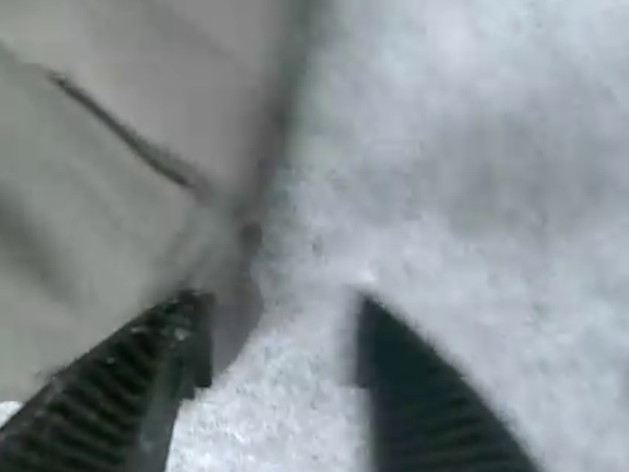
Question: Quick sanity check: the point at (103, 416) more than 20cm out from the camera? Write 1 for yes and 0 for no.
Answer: 0

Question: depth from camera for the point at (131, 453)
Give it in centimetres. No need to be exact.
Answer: 9

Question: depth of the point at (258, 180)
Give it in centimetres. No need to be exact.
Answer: 14

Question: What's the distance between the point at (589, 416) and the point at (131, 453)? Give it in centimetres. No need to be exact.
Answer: 14

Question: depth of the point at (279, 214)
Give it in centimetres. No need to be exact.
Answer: 15

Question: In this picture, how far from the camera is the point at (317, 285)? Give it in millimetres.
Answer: 166

